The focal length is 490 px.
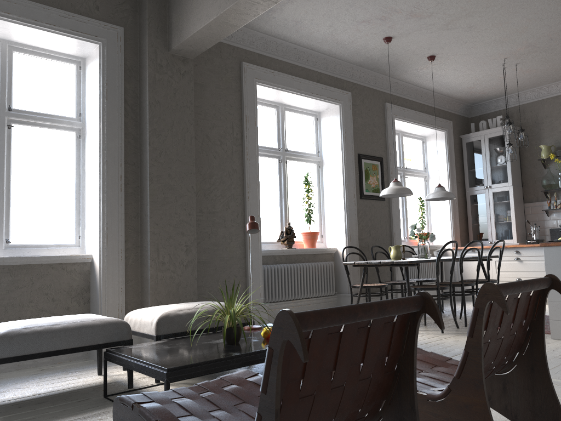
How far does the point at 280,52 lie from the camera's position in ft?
18.9

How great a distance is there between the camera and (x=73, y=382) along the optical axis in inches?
133

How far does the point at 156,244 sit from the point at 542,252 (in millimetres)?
5304

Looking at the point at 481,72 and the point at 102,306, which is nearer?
the point at 102,306

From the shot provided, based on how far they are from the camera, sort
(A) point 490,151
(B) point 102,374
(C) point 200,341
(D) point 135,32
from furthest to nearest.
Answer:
(A) point 490,151 → (D) point 135,32 → (B) point 102,374 → (C) point 200,341

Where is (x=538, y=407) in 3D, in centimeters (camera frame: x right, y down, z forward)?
(93, 77, 191)

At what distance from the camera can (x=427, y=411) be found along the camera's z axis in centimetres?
172

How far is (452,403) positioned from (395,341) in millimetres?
497

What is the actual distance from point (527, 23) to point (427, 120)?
7.99 feet

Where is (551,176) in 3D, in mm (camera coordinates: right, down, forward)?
(3803, -521, 7382)

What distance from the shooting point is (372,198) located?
6.64 metres

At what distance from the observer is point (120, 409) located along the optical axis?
1.62 metres

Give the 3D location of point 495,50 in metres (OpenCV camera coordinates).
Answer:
(2.45, -2.02, 6.11)

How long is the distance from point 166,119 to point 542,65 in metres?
5.20

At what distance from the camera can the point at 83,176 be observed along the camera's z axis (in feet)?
14.8

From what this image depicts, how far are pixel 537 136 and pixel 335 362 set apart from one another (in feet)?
25.2

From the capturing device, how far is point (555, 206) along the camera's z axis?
738cm

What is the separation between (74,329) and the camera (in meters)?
2.97

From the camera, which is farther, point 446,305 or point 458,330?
point 446,305

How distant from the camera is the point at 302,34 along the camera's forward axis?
5.48m

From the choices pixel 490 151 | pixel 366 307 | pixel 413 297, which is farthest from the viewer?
pixel 490 151

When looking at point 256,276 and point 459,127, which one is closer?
point 256,276

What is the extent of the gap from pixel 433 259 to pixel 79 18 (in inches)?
166
